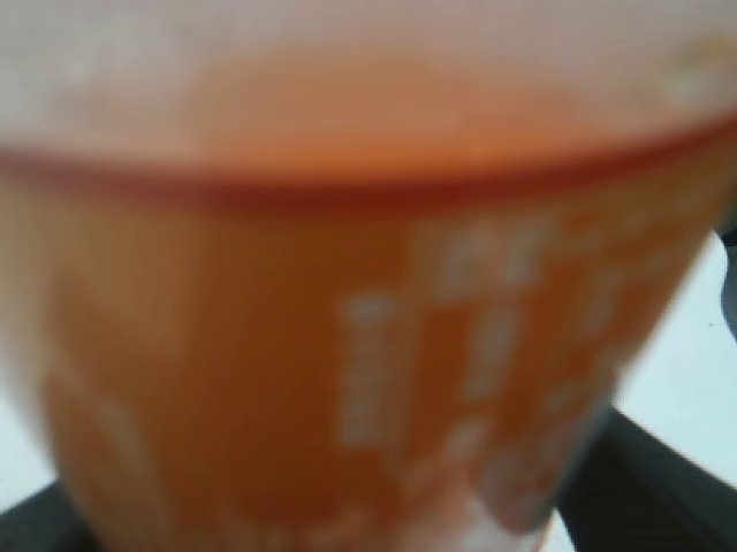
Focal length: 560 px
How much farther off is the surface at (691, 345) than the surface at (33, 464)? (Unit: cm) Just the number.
8.0
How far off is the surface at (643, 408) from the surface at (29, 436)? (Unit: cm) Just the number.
21.6
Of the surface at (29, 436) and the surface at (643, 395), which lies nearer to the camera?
surface at (29, 436)
